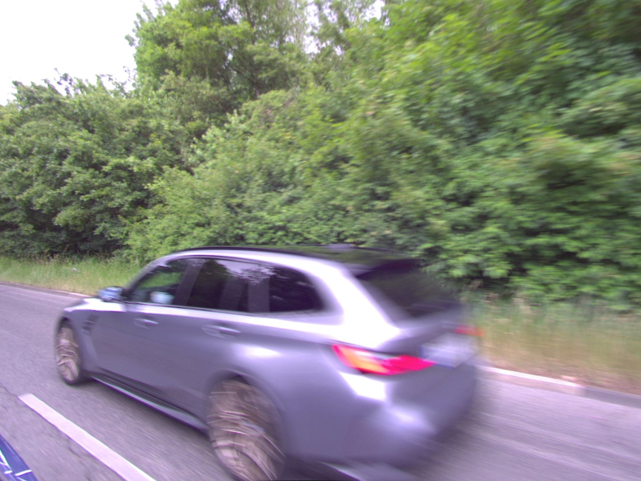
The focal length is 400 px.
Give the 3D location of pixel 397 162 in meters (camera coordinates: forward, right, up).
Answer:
(6.41, 1.23, 1.20)

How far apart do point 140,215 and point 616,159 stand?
13.4m

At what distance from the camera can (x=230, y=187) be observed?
928 centimetres

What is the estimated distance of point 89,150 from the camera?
1315cm

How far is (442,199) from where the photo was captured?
6041 millimetres

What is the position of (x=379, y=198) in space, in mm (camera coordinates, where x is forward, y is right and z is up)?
(7187, 1047, 728)

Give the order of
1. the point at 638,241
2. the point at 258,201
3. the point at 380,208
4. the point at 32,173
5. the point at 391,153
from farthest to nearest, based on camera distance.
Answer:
the point at 32,173 > the point at 258,201 > the point at 380,208 > the point at 391,153 > the point at 638,241

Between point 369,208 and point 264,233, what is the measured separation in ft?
7.75

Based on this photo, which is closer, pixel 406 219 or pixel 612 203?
pixel 612 203

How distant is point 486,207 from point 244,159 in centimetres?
554

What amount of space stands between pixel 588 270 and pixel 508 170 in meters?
1.62

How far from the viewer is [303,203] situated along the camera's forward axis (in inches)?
324

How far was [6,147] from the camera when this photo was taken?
54.1ft

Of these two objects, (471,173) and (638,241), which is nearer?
(638,241)

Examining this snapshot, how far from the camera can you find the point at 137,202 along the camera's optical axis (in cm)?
1544

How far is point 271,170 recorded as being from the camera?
8.86m

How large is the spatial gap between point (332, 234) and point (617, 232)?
4238mm

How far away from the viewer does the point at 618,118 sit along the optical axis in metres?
4.80

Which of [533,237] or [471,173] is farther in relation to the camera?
[471,173]

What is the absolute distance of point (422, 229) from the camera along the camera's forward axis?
6226mm

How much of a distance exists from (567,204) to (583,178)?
0.63 m

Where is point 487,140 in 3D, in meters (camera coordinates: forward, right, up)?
(6.43, 2.64, 1.54)

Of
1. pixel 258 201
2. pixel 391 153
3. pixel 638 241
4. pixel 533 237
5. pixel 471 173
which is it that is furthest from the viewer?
pixel 258 201
